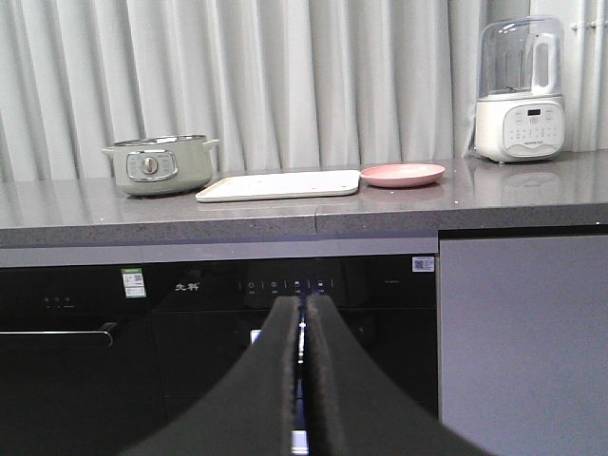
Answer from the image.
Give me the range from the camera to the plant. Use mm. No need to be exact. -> No plant visible
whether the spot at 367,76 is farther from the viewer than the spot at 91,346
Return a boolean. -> True
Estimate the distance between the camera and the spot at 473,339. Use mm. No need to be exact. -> 927
